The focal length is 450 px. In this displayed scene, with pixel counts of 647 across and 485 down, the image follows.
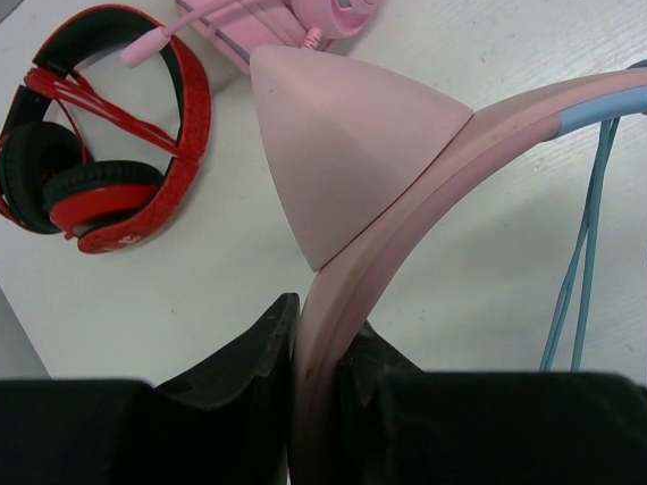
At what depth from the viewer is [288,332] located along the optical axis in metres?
0.11

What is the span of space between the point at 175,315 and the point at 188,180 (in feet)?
0.45

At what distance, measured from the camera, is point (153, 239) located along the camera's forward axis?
40.4 cm

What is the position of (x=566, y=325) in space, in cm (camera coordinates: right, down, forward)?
(17.6, 6.0, 31.3)

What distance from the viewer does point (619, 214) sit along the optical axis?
0.29 meters

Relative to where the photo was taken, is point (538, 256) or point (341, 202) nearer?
point (341, 202)

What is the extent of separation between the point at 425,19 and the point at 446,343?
0.781 feet

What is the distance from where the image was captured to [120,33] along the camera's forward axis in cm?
35.8

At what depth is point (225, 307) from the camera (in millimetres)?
393

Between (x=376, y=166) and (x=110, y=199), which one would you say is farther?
(x=110, y=199)

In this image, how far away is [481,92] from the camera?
0.31 meters

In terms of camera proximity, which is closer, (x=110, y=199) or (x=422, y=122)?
(x=422, y=122)

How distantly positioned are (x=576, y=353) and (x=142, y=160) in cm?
37.9

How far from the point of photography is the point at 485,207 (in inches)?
12.54

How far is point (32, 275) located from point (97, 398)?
0.50m

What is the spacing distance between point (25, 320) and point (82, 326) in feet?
0.24

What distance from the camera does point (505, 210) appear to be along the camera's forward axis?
0.32 m

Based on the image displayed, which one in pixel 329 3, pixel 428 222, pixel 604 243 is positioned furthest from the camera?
pixel 604 243

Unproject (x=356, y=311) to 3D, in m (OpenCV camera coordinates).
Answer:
(0.007, 0.014, 0.088)

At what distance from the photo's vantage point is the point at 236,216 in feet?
1.24

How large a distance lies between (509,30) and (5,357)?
24.69 inches

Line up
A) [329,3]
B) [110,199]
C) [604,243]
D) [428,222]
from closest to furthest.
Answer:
1. [428,222]
2. [329,3]
3. [604,243]
4. [110,199]

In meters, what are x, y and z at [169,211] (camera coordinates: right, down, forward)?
(-0.120, -0.024, 0.350)
